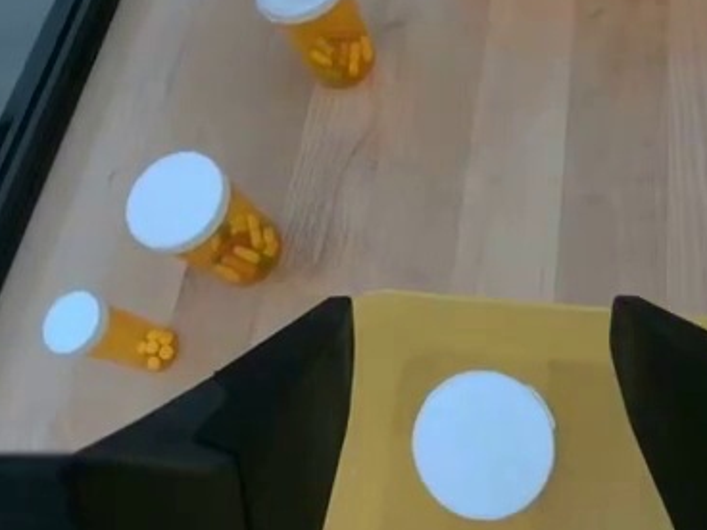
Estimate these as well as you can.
The white-capped bottle is located 98 millimetres from the end effector's fingertips.
